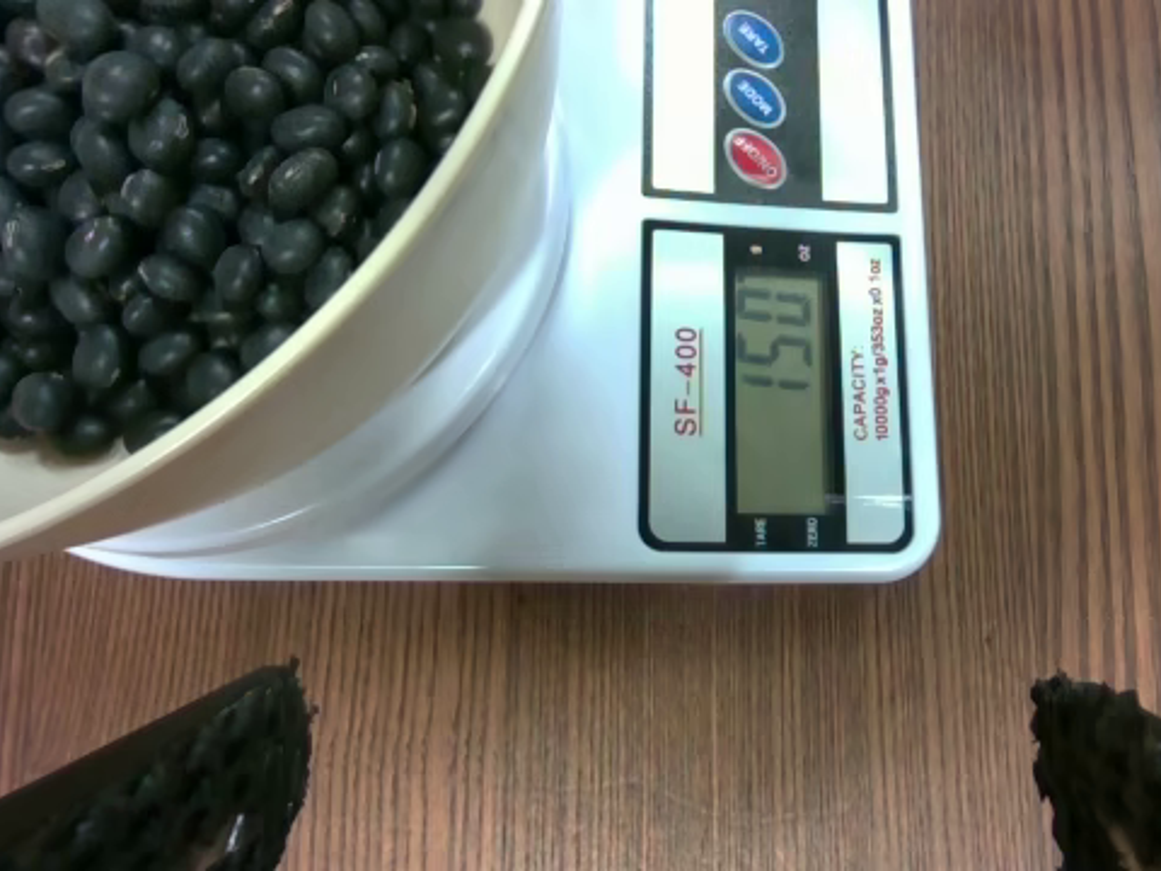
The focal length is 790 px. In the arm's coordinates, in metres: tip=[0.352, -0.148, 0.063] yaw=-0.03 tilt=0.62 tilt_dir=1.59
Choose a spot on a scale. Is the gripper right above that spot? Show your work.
Scale: at (666, 422)
Going straight down, the gripper lands at: (696, 649)
Gap right in the image ≈ -0.006 m
Gap up in the image ≈ 0.046 m
Image right, in the arm's axes = (cos(yaw), sin(yaw)) = (cos(-0.03), sin(-0.03)) = (1.000, -0.030)
Image up, in the arm's axes = (-sin(yaw), cos(yaw)) = (0.030, 1.000)
Move = gap right × image right + gap up × image up = -0.006 × (1.000, -0.030) + 0.046 × (0.030, 1.000) = (-0.005, 0.046) m
Goal = tip + move = (0.352, -0.148) + (-0.005, 0.046) = (0.347, -0.102) m
Distance to move = √((-0.005)² + 0.046²) = 0.046 m
Lined up (within 0.02 m)? 0.046 ≥ 0.02, so no
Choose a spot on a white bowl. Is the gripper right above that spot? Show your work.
White bowl: at (175, 480)
Going straight down, the gripper lands at: (696, 649)
Gap right in the image ≈ -0.050 m
Gap up in the image ≈ 0.026 m
Image right, in the arm's axes = (cos(yaw), sin(yaw)) = (cos(-0.03), sin(-0.03)) = (1.000, -0.030)
Image up, in the arm's axes = (-sin(yaw), cos(yaw)) = (0.030, 1.000)
Move = gap right × image right + gap up × image up = -0.050 × (1.000, -0.030) + 0.026 × (0.030, 1.000) = (-0.049, 0.028) m
Goal = tip + move = (0.352, -0.148) + (-0.049, 0.028) = (0.303, -0.120) m
Distance to move = √((-0.049)² + 0.028²) = 0.056 m
Lined up (within 0.02 m)? 0.056 ≥ 0.02, so no
